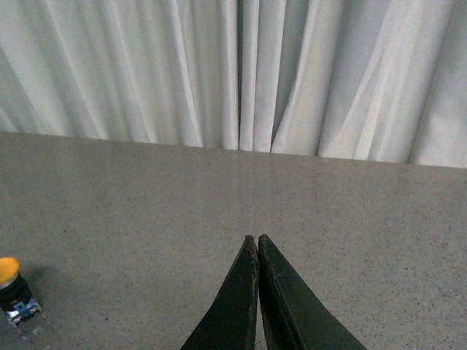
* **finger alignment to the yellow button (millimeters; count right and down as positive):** (-250, +165)
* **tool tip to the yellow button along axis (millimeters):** 145
